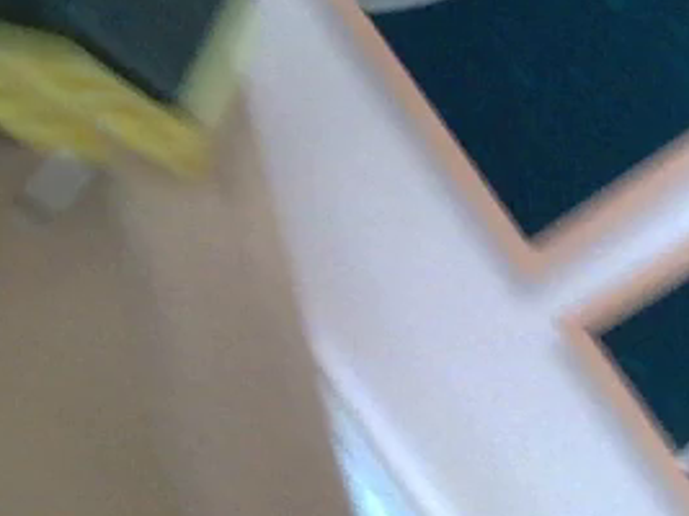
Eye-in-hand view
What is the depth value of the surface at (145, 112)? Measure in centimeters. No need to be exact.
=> It's about 19 centimeters away.
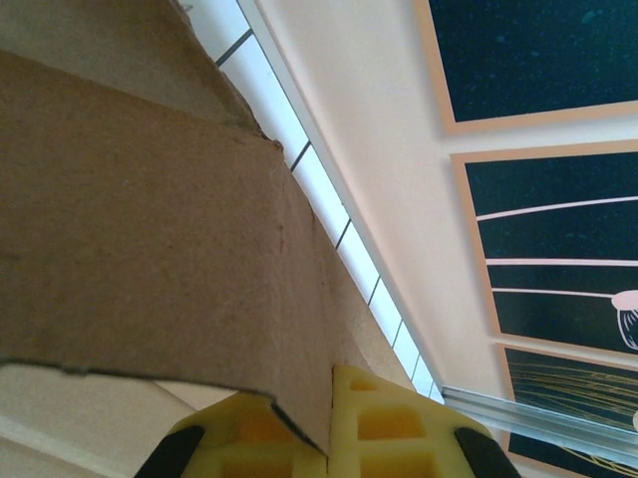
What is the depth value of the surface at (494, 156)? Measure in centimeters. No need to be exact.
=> It's about 33 centimeters away.
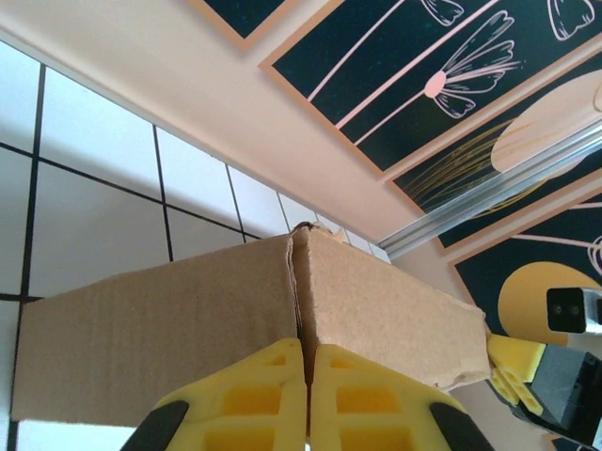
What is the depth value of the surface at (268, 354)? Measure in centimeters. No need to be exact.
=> It's about 8 centimeters away.
